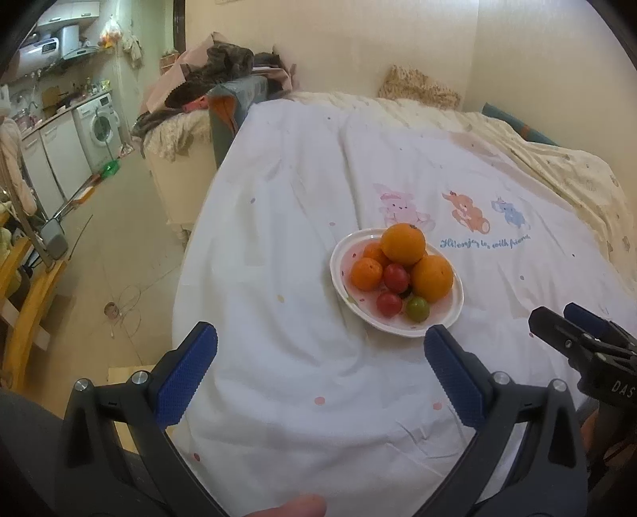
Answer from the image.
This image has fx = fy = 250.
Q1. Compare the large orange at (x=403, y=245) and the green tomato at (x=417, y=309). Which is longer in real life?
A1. the large orange

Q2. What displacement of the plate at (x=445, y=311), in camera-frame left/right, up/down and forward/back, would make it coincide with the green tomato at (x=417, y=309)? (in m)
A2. left 0.048 meters; up 0.008 meters; back 0.007 meters

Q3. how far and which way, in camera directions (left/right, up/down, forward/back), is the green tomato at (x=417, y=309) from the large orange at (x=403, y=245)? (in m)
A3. right 0.015 meters; down 0.082 meters; back 0.015 meters

